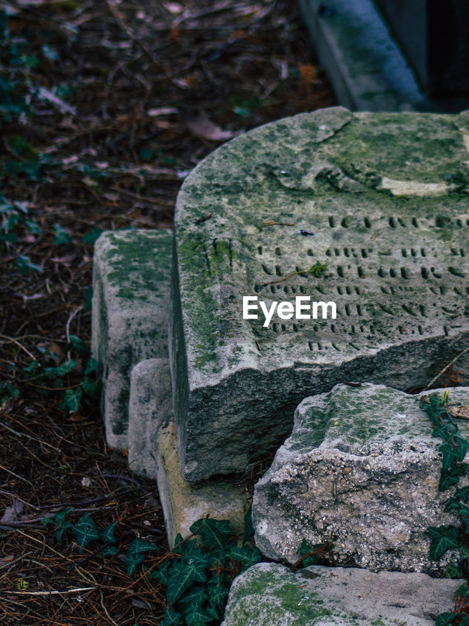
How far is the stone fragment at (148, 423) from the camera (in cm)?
279.1
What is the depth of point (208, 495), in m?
2.477
